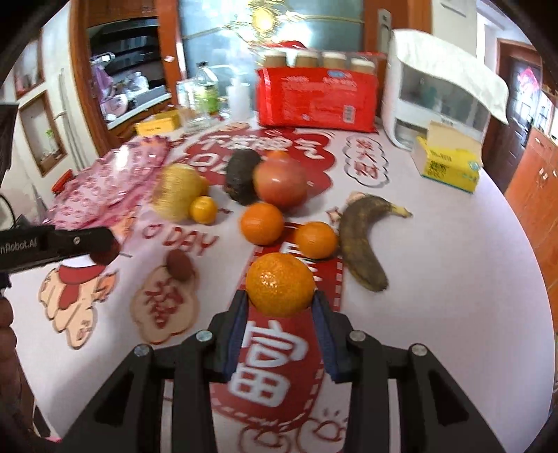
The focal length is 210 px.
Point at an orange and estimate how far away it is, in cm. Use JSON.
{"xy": [279, 282], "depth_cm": 10.7}
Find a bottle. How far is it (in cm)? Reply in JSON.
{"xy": [206, 81], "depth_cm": 49.1}
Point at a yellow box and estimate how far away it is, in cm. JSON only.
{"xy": [165, 121], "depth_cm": 51.9}
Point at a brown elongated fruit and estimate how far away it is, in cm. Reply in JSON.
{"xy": [363, 213], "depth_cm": 21.6}
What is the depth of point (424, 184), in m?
0.308
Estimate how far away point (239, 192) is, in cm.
25.2
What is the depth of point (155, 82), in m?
1.379
